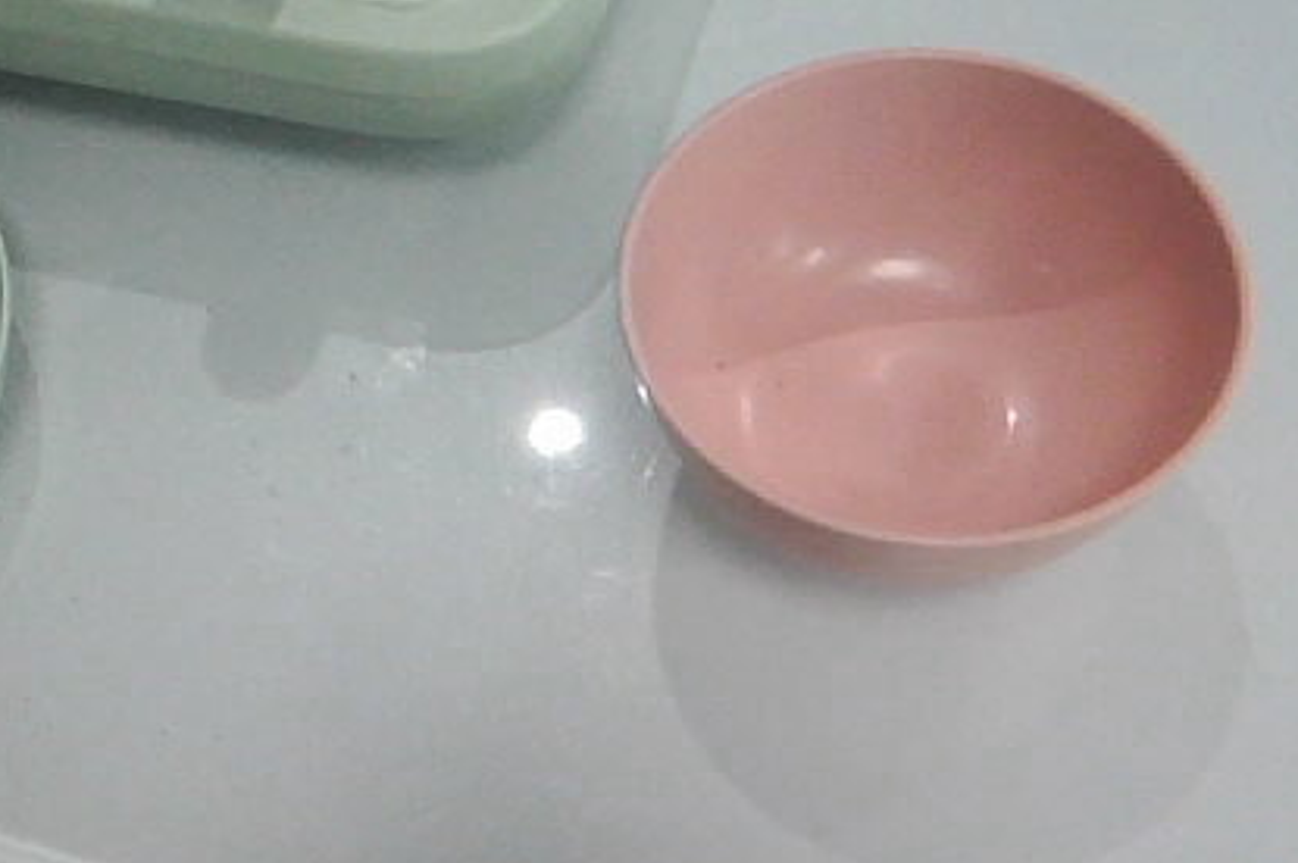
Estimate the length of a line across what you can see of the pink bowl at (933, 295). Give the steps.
True size ≈ 13.1 cm
Edge pixels: (631, 227), (1232, 377)
Apparent size = sqrt((1232 - 631)^2 + (377 - 227)^2) = 619 px
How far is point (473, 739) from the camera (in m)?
0.35
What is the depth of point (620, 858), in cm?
33.8
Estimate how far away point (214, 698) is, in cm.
35.8
